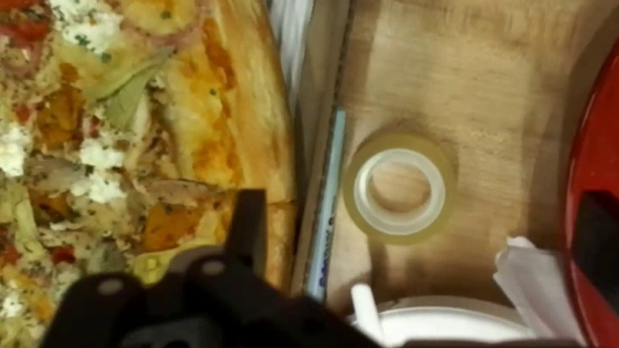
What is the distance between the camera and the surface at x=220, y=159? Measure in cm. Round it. approx. 23 centimeters
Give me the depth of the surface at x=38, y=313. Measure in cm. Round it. approx. 28 centimeters
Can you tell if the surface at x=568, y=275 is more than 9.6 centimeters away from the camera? yes
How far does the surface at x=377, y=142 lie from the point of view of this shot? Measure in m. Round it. approx. 0.23 meters
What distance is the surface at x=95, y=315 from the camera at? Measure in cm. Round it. approx. 10 centimeters
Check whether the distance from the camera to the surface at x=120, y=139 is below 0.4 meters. yes
